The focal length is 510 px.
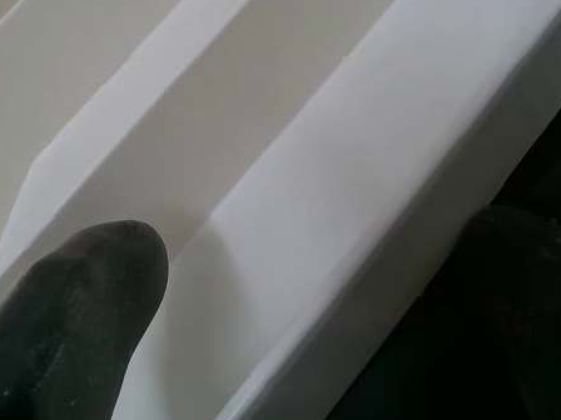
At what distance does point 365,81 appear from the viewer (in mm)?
125

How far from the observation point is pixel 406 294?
0.092 m

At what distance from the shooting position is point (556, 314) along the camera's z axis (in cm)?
7.1

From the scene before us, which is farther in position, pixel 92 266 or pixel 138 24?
pixel 138 24

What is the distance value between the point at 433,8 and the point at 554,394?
0.091 metres

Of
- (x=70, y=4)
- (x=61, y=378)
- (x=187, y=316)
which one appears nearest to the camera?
(x=61, y=378)

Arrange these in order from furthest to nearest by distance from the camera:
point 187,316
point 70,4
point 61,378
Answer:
point 70,4 > point 187,316 > point 61,378

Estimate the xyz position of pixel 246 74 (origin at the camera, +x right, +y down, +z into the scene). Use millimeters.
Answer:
(-8, -33, 122)

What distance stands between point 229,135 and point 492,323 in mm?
70

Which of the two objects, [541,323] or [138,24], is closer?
[541,323]

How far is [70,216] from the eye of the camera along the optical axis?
4.25 inches

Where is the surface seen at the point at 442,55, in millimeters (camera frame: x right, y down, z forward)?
(37, -35, 116)

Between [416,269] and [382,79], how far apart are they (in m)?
0.053

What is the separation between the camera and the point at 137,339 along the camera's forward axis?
0.090 metres

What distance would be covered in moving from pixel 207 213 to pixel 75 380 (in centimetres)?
6.5

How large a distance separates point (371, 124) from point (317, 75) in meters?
0.022

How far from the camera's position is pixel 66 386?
0.062 metres

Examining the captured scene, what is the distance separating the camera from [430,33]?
12.1 cm

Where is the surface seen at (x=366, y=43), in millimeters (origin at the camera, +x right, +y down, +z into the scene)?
(22, -43, 130)

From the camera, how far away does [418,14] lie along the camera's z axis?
125 millimetres

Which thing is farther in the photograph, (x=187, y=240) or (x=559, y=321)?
(x=187, y=240)

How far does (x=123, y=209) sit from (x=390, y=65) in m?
0.071

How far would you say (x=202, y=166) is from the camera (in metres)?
0.121
